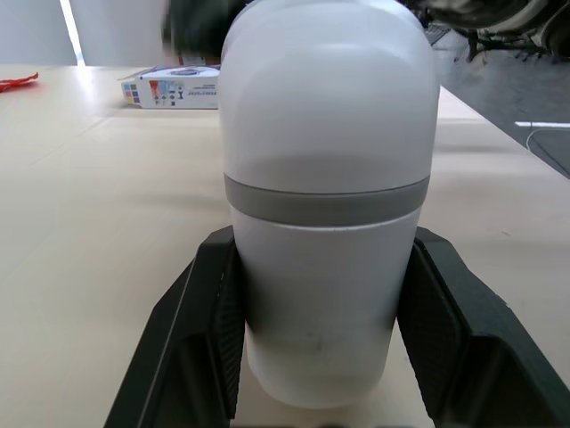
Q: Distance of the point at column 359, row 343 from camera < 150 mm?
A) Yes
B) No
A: A) Yes
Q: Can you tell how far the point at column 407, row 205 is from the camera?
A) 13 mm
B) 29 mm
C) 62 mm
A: C) 62 mm
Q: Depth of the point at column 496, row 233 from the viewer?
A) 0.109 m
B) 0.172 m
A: B) 0.172 m
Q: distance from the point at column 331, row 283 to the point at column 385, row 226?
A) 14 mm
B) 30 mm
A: A) 14 mm
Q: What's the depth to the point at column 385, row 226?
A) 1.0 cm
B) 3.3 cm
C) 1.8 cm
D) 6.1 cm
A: D) 6.1 cm
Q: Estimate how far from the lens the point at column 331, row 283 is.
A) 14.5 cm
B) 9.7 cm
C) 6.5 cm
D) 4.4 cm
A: C) 6.5 cm
